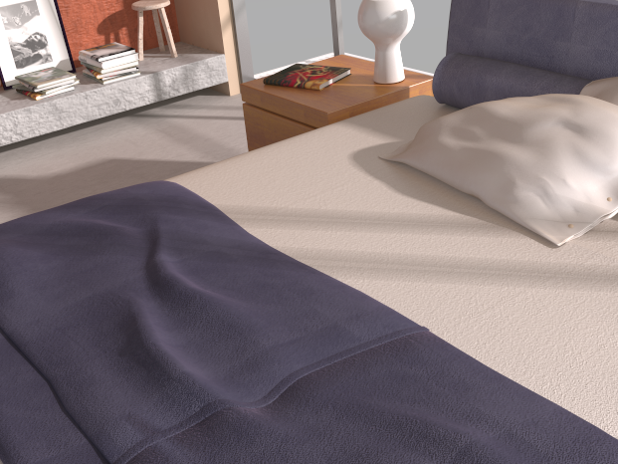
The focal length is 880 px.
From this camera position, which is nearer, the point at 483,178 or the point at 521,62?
the point at 483,178

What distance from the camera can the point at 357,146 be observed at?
2966mm

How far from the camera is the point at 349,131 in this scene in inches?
122

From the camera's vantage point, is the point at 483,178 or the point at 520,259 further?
the point at 483,178

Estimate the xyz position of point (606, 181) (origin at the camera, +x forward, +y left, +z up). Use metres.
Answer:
(2.33, -0.78, 0.13)

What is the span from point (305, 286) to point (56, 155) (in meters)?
3.18

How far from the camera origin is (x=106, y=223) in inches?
98.4

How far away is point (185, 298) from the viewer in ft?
6.64

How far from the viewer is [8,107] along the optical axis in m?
4.89

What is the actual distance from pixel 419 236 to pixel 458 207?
0.20 meters

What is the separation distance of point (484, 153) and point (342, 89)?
47.4 inches

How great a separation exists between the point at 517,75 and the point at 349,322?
1355 mm

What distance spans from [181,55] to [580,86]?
10.9ft

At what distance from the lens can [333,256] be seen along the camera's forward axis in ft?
7.45

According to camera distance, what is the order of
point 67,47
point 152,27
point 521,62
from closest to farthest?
point 521,62
point 67,47
point 152,27

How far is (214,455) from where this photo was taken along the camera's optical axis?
1.56 m

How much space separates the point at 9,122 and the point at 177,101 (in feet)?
3.84

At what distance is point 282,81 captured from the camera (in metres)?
3.69

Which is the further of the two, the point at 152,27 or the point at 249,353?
the point at 152,27

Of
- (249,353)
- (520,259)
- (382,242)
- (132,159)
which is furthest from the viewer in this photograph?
(132,159)

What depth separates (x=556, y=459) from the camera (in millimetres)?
1494

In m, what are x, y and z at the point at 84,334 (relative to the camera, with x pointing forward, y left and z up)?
(1.97, 0.51, -0.23)

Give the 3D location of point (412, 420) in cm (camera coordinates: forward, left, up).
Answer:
(158, -18, -34)
